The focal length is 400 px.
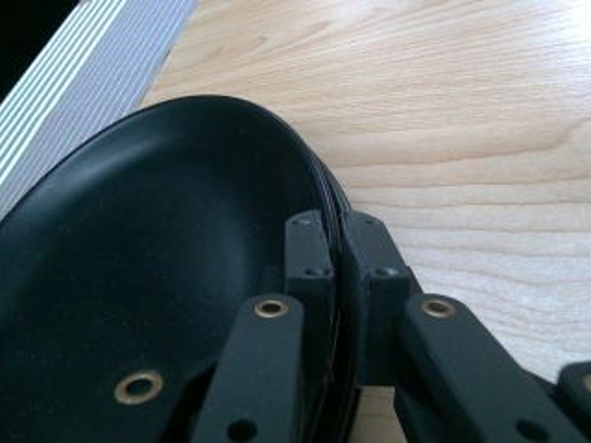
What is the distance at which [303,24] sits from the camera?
265 millimetres

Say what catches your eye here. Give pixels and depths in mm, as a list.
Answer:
- plates (137, 240): 190 mm

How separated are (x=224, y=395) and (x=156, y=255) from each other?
0.469 ft

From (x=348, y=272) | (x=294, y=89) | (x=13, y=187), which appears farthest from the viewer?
(x=13, y=187)

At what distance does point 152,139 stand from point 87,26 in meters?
0.41

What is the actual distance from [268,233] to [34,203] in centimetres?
14.2

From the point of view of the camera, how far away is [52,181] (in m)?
0.21

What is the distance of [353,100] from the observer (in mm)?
206

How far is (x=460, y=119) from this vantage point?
0.17 meters

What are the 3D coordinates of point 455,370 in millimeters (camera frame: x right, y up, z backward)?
(23, -21, -56)

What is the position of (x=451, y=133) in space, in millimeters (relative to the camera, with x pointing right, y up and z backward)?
(66, 37, -168)

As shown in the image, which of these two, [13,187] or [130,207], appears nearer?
[130,207]

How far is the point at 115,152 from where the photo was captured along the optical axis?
0.685 ft

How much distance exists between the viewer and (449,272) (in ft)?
0.46

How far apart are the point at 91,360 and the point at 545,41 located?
238 mm

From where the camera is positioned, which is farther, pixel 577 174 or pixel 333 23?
pixel 333 23

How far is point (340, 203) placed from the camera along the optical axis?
0.12 meters

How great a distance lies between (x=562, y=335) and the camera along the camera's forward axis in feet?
0.38
